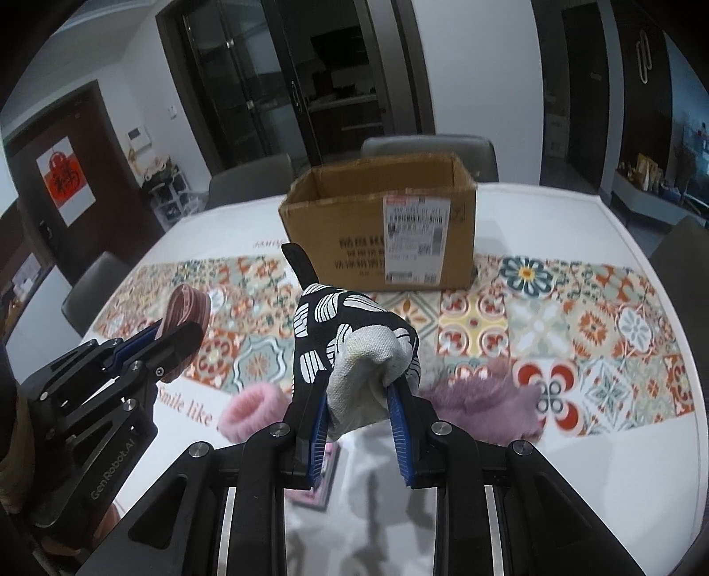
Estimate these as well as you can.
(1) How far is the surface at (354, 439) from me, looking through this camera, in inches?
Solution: 10in
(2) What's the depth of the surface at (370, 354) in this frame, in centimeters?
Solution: 9cm
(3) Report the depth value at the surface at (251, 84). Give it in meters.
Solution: 1.19m
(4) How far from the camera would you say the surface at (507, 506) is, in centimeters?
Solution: 5cm
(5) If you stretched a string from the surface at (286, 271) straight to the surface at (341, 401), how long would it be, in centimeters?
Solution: 41cm
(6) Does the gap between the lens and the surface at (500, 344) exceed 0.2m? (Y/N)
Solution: Y
